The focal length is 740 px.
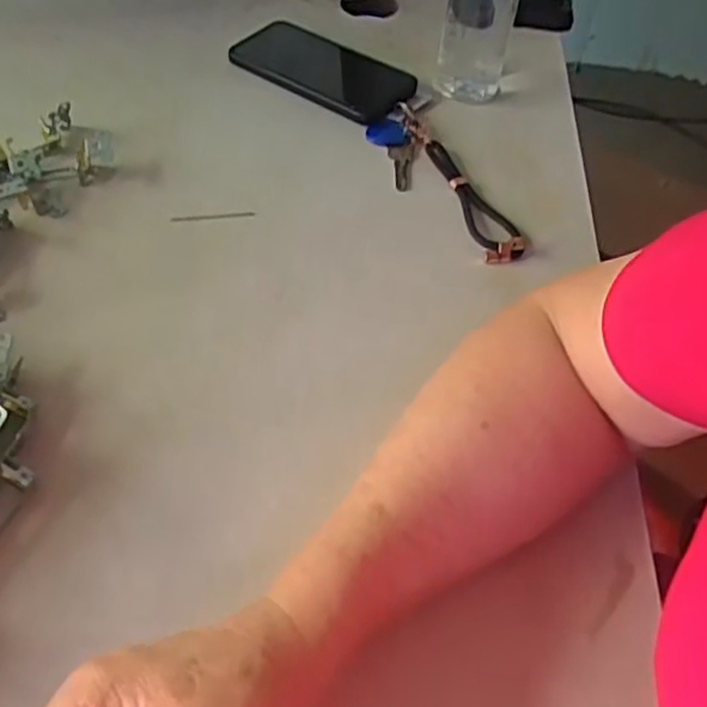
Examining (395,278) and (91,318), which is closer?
(91,318)

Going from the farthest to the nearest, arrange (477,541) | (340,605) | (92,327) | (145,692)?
(92,327)
(477,541)
(340,605)
(145,692)

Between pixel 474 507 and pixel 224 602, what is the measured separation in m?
0.13

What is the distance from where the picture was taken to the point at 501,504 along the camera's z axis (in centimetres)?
35.6

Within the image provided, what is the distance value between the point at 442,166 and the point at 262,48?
22.4 centimetres

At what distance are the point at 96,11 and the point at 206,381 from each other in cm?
43.2

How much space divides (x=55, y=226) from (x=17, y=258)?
0.04 m

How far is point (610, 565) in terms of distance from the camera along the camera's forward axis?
0.39 meters

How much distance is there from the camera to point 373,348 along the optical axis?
488 mm

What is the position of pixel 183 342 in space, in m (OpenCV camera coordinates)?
(-0.109, -0.007, 0.473)

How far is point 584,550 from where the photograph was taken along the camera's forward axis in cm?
39.1

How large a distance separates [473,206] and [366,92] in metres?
0.18

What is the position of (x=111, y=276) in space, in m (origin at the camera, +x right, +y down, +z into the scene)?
(-0.164, -0.052, 0.494)

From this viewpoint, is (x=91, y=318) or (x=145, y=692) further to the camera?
(x=91, y=318)

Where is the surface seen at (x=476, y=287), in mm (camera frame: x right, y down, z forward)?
(85, -46, 518)

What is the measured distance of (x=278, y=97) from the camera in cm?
64.6

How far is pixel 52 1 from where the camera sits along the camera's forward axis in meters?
0.66

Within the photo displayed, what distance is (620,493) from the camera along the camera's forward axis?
41.4 centimetres

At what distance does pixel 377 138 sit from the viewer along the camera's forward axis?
61.7 cm

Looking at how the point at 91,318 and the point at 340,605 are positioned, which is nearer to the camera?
the point at 340,605

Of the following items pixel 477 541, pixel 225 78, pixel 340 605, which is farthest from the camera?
pixel 225 78

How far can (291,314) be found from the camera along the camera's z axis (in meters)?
0.50

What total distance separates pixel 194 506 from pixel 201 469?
23 millimetres
